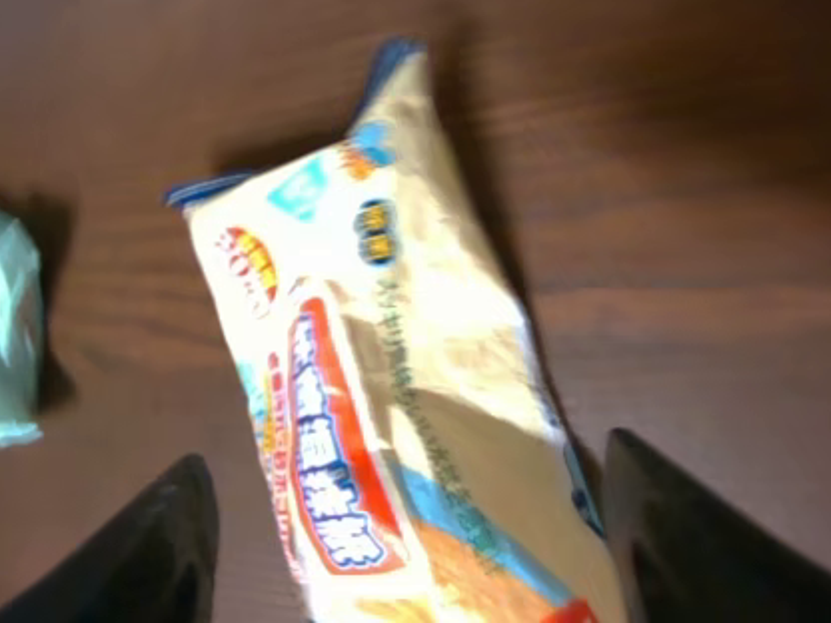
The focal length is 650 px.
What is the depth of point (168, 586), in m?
0.077
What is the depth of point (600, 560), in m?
0.192
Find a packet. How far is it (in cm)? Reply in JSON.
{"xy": [438, 522], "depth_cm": 18.0}
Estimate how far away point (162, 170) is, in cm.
29.9
